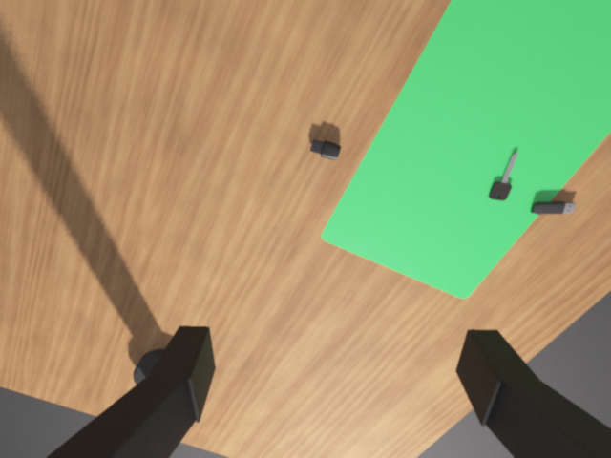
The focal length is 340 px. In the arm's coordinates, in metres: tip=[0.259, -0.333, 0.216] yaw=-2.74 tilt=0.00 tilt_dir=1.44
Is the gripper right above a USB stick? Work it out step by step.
USB stick: at (326, 149)
Spot straight below the gripper: (316, 144)
Gap right in the picture ≈ 0.009 m
Gap up in the picture ≈ -0.004 m
Picture right, in the arm's axes = (cos(yaw), sin(yaw)) = (cos(-2.74), sin(-2.74)) = (-0.920, -0.391)
Picture up, in the arm's axes = (-sin(yaw), cos(yaw)) = (0.391, -0.920)
Move = gap right × picture right + gap up × picture up = 0.009 × (-0.920, -0.391) + (-0.004) × (0.391, -0.920) = (-0.010, 0.000) m
New position = tip + move = (0.259, -0.333) + (-0.010, 0.000) = (0.249, -0.333) m
Length of the move = √((-0.010)² + 0.000²) = 0.010 m
Lined up (within 0.02 m)? 0.010 < 0.02, so yes
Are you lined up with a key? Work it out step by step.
Key: at (503, 185)
Spot straight below the gripper: (316, 144)
Gap right in the picture ≈ 0.207 m
Gap up in the picture ≈ -0.043 m
Picture right, in the arm's axes = (cos(yaw), sin(yaw)) = (cos(-2.74), sin(-2.74)) = (-0.920, -0.391)
Picture up, in the arm's axes = (-sin(yaw), cos(yaw)) = (0.391, -0.920)
Move = gap right × picture right + gap up × picture up = 0.207 × (-0.920, -0.391) + (-0.043) × (0.391, -0.920) = (-0.207, -0.041) m
New position = tip + move = (0.259, -0.333) + (-0.207, -0.041) = (0.052, -0.374) m
Length of the move = √((-0.207)² + (-0.041)²) = 0.211 m
Lined up (within 0.02 m)? 0.211 ≥ 0.02, so no
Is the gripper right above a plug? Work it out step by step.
Plug: at (552, 207)
Spot straight below the gripper: (316, 144)
Gap right in the picture ≈ 0.265 m
Gap up in the picture ≈ -0.067 m
Picture right, in the arm's axes = (cos(yaw), sin(yaw)) = (cos(-2.74), sin(-2.74)) = (-0.920, -0.391)
Picture up, in the arm's axes = (-sin(yaw), cos(yaw)) = (0.391, -0.920)
Move = gap right × picture right + gap up × picture up = 0.265 × (-0.920, -0.391) + (-0.067) × (0.391, -0.920) = (-0.270, -0.042) m
New position = tip + move = (0.259, -0.333) + (-0.270, -0.042) = (-0.011, -0.375) m
Length of the move = √((-0.270)² + (-0.042)²) = 0.273 m
Lined up (within 0.02 m)? 0.273 ≥ 0.02, so no
